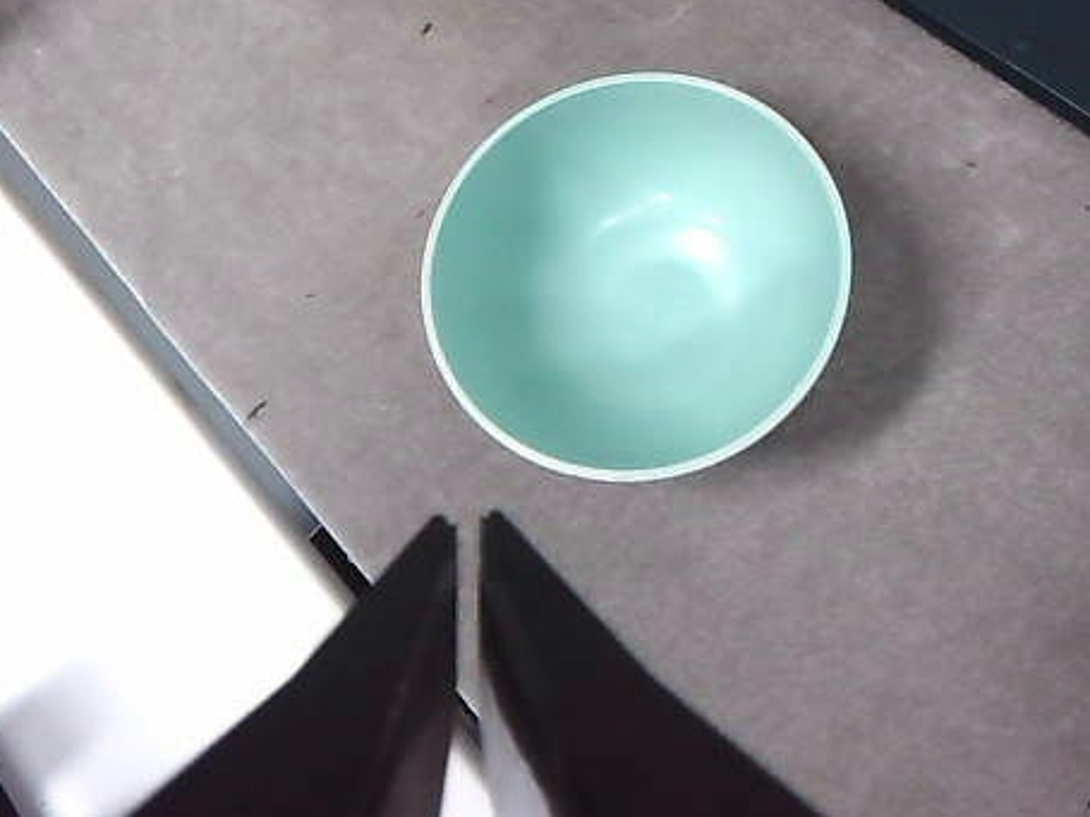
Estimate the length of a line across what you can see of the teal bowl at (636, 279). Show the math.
Physical size ≈ 12.6 cm
Edges: (420, 277), (851, 277)
Size in pixels = 851 - 420 = 431 px
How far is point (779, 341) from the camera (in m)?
0.328
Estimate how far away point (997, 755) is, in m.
0.284
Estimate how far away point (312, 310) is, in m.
0.391
